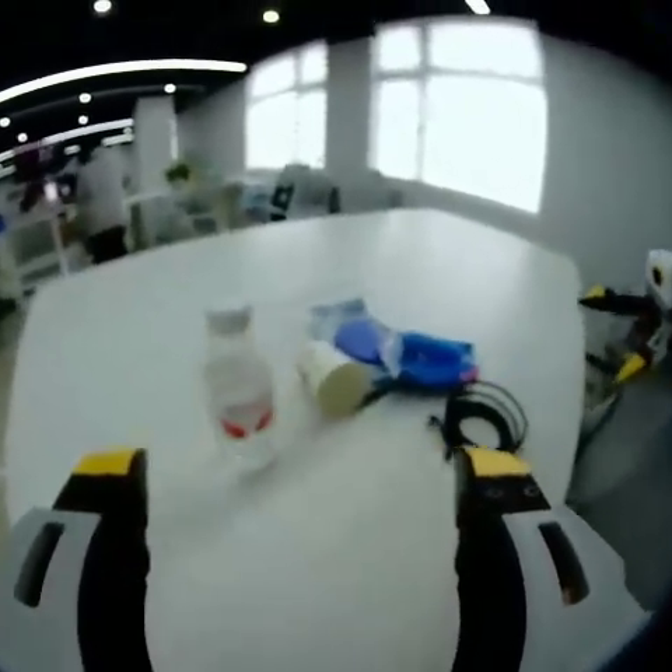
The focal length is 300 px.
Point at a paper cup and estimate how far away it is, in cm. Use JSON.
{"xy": [336, 381], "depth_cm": 31.6}
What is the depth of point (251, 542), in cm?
20.8
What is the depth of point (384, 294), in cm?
63.1
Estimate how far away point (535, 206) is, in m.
1.626
